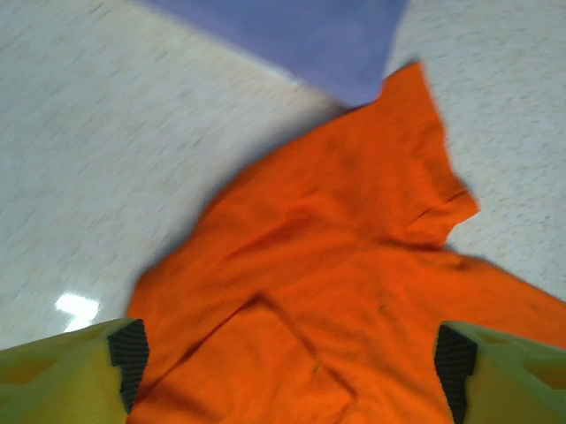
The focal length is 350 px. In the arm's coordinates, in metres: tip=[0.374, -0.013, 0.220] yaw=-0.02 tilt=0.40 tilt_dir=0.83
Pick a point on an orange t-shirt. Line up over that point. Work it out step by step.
Orange t-shirt: at (307, 293)
Spot straight below the gripper: (224, 215)
Gap right in the image ≈ 0.074 m
Gap up in the image ≈ -0.079 m
Image right, in the arm's axes = (cos(yaw), sin(yaw)) = (cos(-0.02), sin(-0.02)) = (1.000, -0.020)
Image up, in the arm's axes = (-sin(yaw), cos(yaw)) = (0.020, 1.000)
Move = gap right * image right + gap up * image up = 0.074 * (1.000, -0.020) + (-0.079) * (0.020, 1.000) = (0.072, -0.080) m
New position = tip + move = (0.374, -0.013) + (0.072, -0.080) = (0.446, -0.093) m
Length of the move = sqrt(0.072^2 + (-0.080)^2) = 0.108 m
Lined up already (within 0.02 m)? 0.108 >= 0.02, so no
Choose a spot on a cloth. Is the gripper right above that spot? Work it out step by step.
Cloth: at (332, 43)
Spot straight below the gripper: (224, 215)
Gap right in the image ≈ 0.080 m
Gap up in the image ≈ 0.129 m
Image right, in the arm's axes = (cos(yaw), sin(yaw)) = (cos(-0.02), sin(-0.02)) = (1.000, -0.020)
Image up, in the arm's axes = (-sin(yaw), cos(yaw)) = (0.020, 1.000)
Move = gap right * image right + gap up * image up = 0.080 * (1.000, -0.020) + 0.129 * (0.020, 1.000) = (0.083, 0.127) m
New position = tip + move = (0.374, -0.013) + (0.083, 0.127) = (0.457, 0.114) m
Length of the move = sqrt(0.083^2 + 0.127^2) = 0.152 m
Lined up (within 0.02 m)? 0.152 >= 0.02, so no
